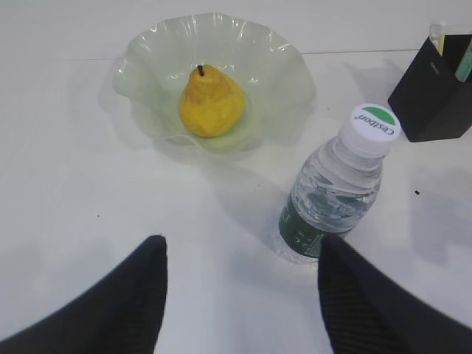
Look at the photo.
Q: Which is the more compact object in reality, the pale green plate seen at column 269, row 69 or the yellow pear?
A: The yellow pear
Q: Tell me the move, in the camera's own directions (left/right, up/down, forward/back), that brings the yellow pear seen at column 212, row 101 to where the pale green plate seen at column 269, row 69 is.
A: 6.6 cm to the right, 5.5 cm up and 8.6 cm forward
